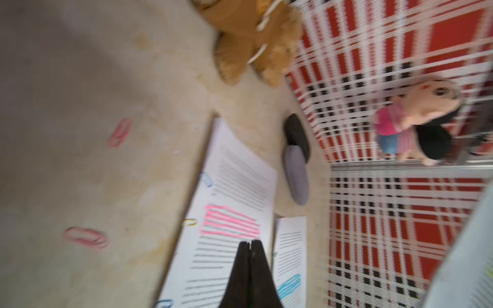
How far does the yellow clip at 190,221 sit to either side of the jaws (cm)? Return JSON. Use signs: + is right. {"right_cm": -7.1}
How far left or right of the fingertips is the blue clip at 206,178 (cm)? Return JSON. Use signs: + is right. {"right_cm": -5.7}
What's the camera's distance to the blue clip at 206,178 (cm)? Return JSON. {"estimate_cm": 23.2}
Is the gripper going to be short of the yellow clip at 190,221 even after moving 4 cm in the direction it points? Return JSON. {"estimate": true}
